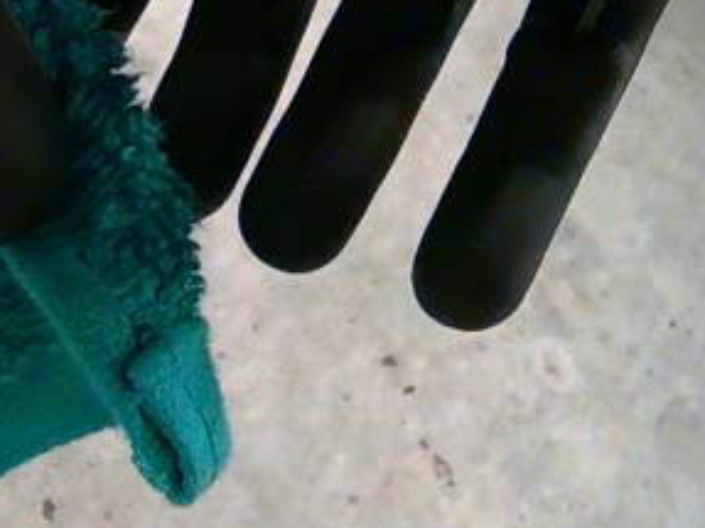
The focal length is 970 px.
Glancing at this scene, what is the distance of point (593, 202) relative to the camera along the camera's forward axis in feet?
2.845

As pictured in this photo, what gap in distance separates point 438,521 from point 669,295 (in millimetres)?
330

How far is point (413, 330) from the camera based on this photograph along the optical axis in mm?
707

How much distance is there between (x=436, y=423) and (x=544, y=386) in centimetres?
10.9

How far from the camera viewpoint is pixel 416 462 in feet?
2.171

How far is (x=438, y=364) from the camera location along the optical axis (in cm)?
70.6

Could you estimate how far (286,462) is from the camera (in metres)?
0.608

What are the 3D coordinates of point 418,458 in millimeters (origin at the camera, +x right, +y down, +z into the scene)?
(43, 131, 665)

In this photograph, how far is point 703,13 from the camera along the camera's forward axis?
3.555 feet

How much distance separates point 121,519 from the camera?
536mm

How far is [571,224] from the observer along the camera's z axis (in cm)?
84.1

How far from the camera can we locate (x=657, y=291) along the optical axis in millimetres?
862

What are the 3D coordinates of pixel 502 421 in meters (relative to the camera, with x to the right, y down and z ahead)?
(0.104, 0.113, 0.718)

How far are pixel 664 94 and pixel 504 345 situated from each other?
1.218ft

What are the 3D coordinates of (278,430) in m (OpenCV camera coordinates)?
(-0.047, 0.106, 0.615)
